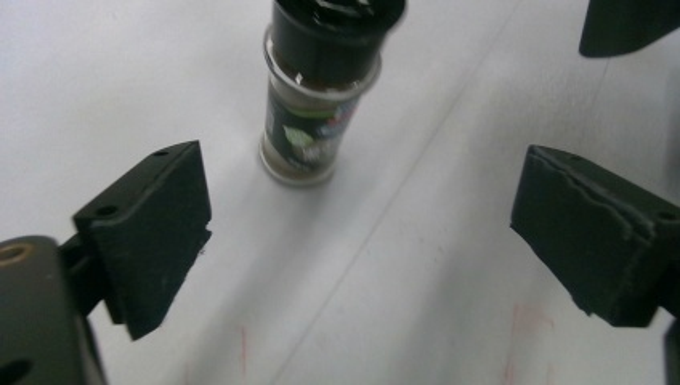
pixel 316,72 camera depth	11.0 cm.
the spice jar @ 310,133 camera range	13.9 cm.
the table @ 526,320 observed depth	18.3 cm.
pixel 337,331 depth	16.0 cm.
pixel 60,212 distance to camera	15.4 cm.
